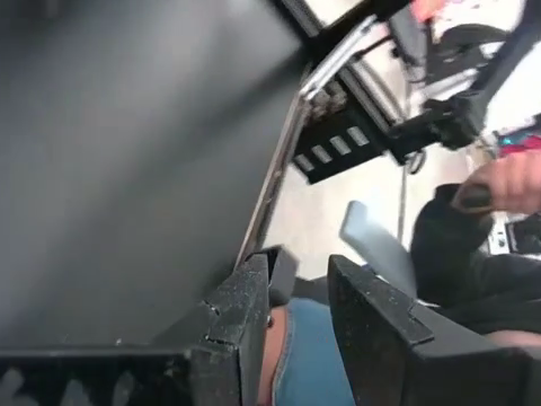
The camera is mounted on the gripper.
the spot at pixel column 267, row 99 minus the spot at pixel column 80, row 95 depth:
7 inches
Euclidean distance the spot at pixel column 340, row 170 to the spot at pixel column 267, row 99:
13 inches
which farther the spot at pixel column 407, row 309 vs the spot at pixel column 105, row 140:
the spot at pixel column 105, row 140
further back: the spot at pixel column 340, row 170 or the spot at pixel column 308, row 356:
the spot at pixel column 340, row 170
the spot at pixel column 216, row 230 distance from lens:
13 inches
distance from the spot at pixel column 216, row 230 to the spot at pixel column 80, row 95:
6 inches
